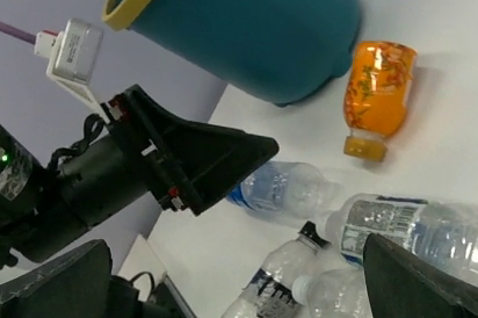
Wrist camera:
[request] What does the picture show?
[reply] A black robot arm and several plastic bottles lie over or on a white surface, near a large teal container with a yellow part.
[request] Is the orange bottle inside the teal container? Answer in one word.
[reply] No
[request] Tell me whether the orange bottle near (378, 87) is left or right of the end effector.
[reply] right
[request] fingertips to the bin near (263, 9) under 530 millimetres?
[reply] yes
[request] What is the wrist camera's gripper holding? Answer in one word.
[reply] Nothing
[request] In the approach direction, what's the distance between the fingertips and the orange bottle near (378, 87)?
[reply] 279 millimetres
